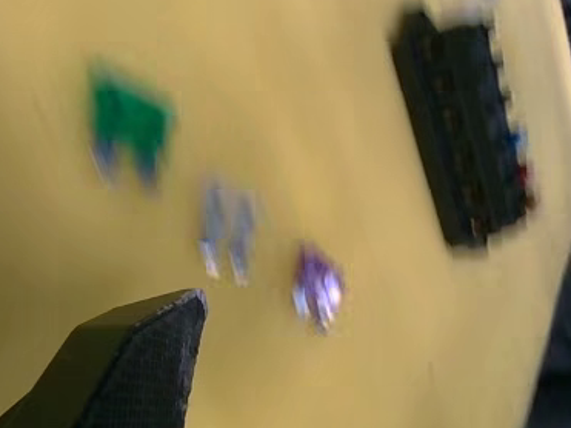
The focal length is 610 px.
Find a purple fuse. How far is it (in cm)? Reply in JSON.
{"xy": [317, 287], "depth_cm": 16.9}
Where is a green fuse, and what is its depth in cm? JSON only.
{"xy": [133, 120], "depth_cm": 12.5}
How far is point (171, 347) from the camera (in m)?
0.083
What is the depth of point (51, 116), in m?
0.110
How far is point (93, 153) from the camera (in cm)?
11.6
